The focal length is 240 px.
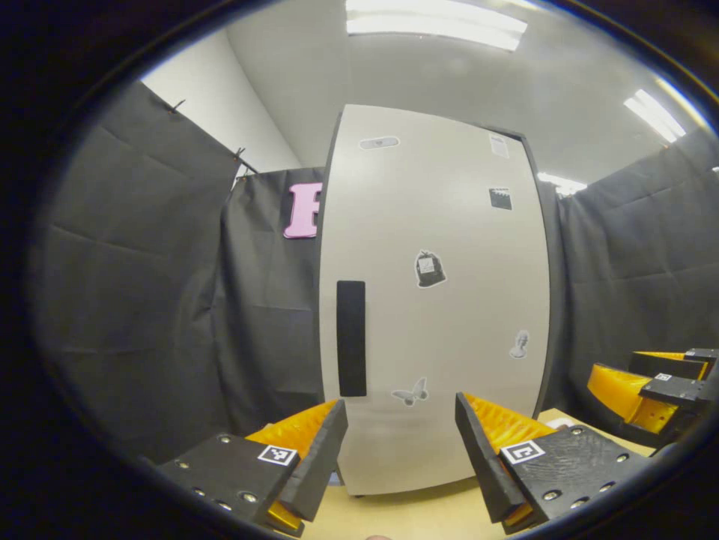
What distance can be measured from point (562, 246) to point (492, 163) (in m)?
1.038

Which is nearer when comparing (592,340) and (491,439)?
(491,439)

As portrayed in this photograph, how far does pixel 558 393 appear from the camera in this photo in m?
0.736

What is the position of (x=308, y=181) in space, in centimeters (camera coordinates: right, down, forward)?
(-30.5, -56.7, 125.9)

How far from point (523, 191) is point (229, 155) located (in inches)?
59.33

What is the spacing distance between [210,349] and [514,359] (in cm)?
117.2

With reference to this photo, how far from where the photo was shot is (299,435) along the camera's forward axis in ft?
0.309

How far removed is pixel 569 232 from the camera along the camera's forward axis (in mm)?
915

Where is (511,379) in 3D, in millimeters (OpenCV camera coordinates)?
(237, 202, 291)

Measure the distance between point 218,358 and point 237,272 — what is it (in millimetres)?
485

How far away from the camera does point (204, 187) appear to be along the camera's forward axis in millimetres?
994

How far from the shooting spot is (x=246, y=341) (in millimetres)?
988

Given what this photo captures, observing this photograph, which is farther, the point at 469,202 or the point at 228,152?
the point at 228,152

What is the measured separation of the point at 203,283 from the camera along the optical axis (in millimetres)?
975

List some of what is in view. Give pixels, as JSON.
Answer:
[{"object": "like strip", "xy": [352, 338]}]

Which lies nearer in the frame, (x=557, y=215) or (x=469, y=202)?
(x=469, y=202)

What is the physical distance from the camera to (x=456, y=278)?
0.312m

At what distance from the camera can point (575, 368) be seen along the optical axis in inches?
26.82
